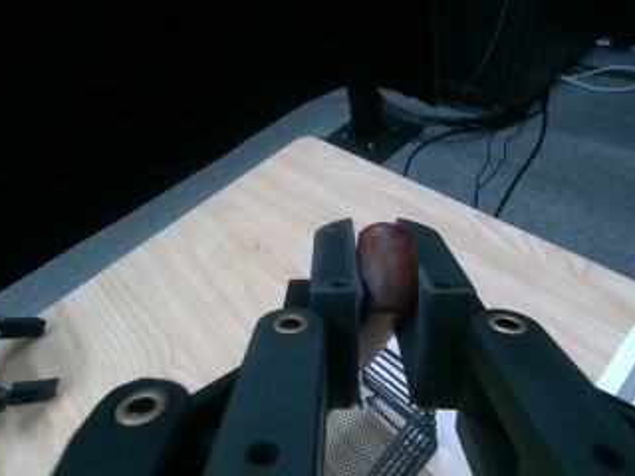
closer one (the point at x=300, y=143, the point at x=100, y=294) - The point at x=100, y=294.
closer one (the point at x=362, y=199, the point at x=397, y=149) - The point at x=362, y=199.
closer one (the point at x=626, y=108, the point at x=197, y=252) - The point at x=197, y=252.
